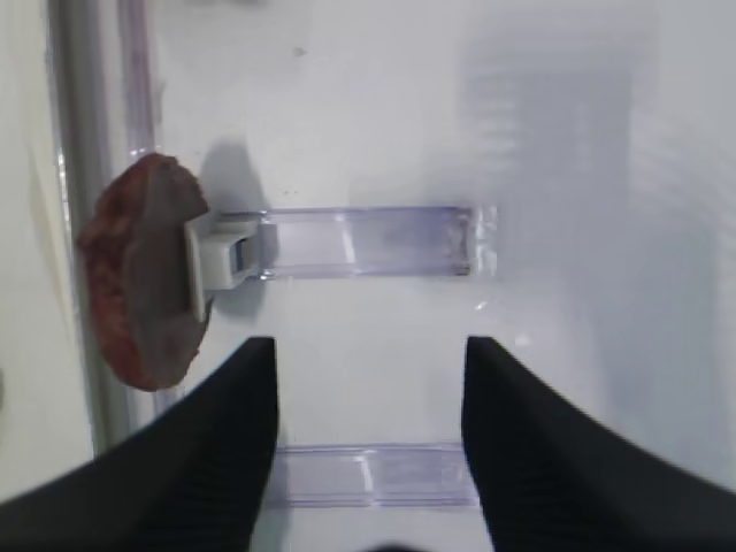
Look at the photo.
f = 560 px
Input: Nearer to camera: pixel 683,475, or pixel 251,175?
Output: Pixel 683,475.
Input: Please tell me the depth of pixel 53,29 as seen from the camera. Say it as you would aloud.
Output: Twenty-six centimetres.
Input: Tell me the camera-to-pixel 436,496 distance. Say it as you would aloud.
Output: Thirty centimetres.
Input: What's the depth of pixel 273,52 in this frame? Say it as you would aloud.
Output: Twenty-six centimetres.
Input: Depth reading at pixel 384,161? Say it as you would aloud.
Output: Twenty-six centimetres.
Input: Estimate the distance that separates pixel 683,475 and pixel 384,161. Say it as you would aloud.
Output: Twenty-one centimetres.
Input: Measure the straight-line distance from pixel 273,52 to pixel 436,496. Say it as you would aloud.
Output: Twenty-four centimetres.
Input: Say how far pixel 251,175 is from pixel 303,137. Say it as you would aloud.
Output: Three centimetres.
